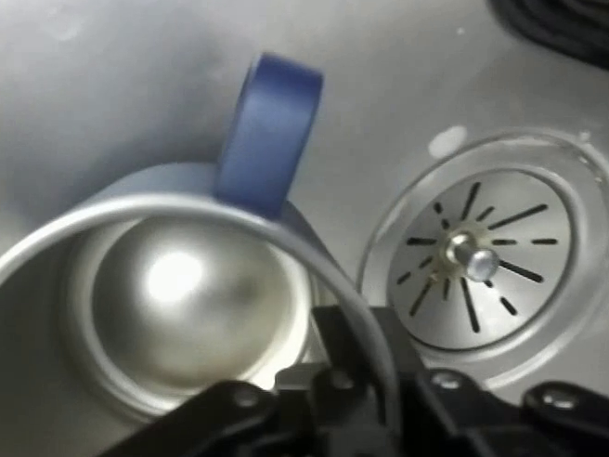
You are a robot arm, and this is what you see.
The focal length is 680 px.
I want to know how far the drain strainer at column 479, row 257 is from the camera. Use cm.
approx. 27.8cm
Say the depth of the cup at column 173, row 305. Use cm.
approx. 21.1cm
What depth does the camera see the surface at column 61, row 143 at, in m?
approx. 0.205m
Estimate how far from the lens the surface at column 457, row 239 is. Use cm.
approx. 27.1cm
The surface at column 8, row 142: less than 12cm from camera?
no
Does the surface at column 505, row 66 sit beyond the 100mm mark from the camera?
yes
